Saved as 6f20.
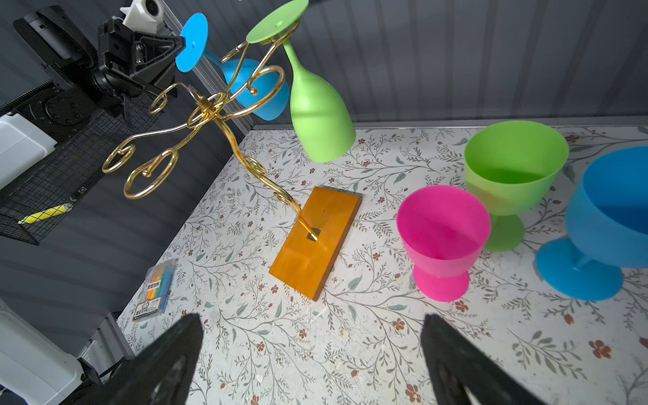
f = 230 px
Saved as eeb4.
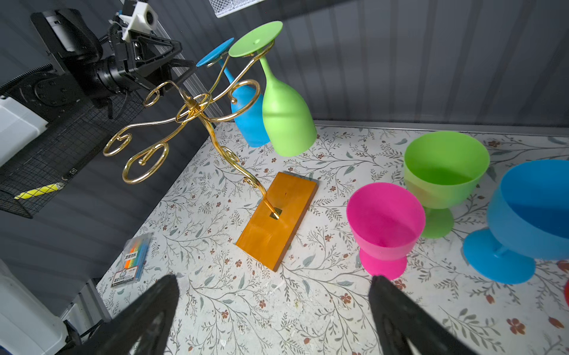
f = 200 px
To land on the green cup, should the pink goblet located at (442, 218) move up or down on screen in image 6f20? up
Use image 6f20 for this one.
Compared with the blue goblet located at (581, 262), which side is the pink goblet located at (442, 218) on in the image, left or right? left
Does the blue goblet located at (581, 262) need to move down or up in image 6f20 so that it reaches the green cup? up
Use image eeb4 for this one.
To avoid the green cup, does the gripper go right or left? left
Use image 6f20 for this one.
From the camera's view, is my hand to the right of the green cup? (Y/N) N
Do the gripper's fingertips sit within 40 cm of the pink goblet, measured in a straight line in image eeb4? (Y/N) Y
